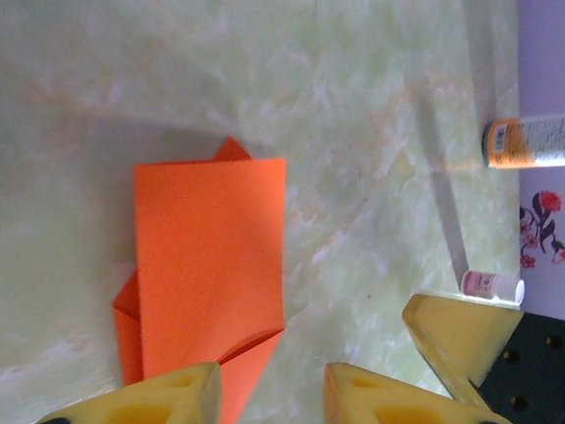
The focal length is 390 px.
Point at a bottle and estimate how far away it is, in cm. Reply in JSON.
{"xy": [546, 140], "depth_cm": 36.6}
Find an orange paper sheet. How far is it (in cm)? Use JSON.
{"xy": [202, 298], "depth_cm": 18.2}
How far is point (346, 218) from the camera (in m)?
0.266
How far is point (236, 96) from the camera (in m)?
0.198
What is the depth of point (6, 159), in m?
0.136
